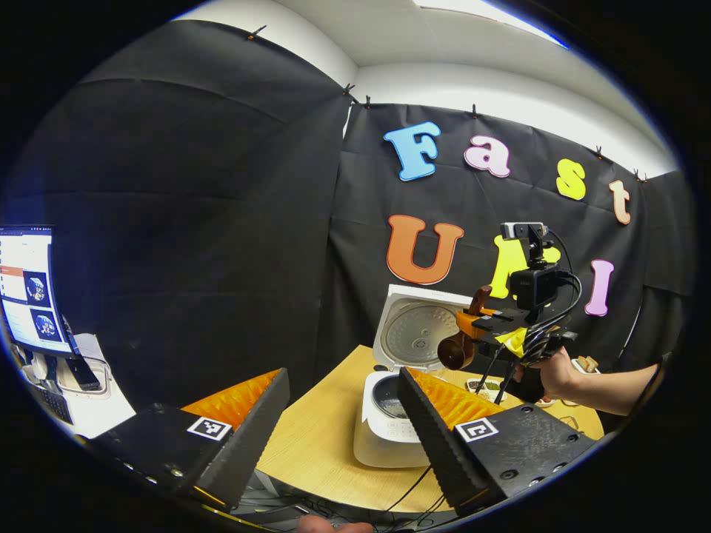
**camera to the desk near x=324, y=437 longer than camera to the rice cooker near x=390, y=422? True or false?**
true

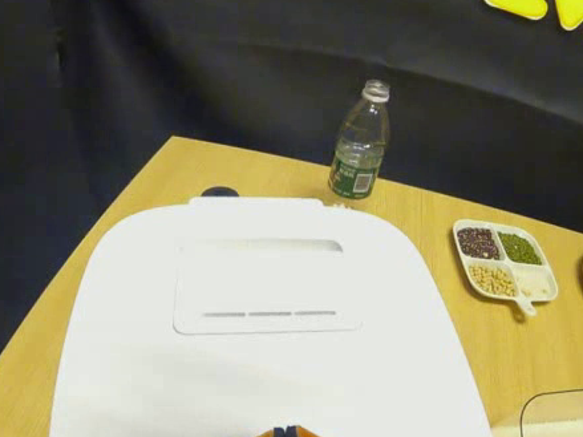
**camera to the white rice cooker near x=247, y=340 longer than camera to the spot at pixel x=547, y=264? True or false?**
false

